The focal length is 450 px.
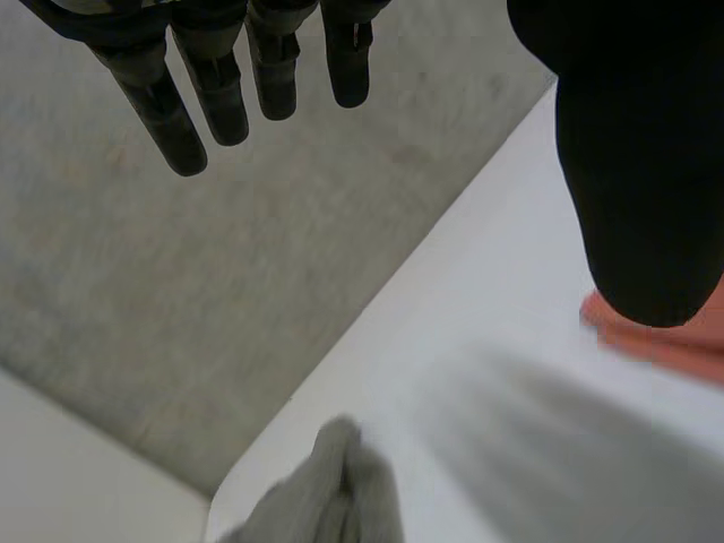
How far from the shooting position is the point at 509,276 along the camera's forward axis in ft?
1.311

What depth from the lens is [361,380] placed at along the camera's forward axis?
1.674 ft

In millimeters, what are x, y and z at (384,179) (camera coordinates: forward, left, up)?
(678, -32, 147)

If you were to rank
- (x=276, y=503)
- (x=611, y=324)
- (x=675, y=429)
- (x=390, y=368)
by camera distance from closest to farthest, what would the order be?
(x=675, y=429) < (x=611, y=324) < (x=276, y=503) < (x=390, y=368)

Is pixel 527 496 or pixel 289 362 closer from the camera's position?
pixel 527 496

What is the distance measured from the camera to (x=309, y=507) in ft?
0.974

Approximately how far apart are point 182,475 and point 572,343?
61.3cm

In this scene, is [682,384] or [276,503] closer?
[682,384]

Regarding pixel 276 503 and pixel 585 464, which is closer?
pixel 585 464

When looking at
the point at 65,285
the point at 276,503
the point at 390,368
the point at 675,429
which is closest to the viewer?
the point at 675,429

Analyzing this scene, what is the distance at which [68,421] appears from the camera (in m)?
0.595

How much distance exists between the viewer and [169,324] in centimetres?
63.6

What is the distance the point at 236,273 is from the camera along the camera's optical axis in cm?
64.7

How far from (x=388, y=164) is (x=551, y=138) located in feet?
0.764

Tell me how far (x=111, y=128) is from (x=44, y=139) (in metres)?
0.082

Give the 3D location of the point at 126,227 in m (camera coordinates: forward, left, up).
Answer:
(0.608, 0.326, 0.065)

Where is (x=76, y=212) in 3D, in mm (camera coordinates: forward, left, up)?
(592, 385, 85)

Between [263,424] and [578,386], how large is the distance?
0.536 metres

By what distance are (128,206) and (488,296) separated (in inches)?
19.38

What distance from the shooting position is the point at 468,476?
0.276m

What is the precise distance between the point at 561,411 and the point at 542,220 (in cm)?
22.2

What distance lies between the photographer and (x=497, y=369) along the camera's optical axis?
326 millimetres

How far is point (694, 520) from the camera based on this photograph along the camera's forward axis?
17.2 cm
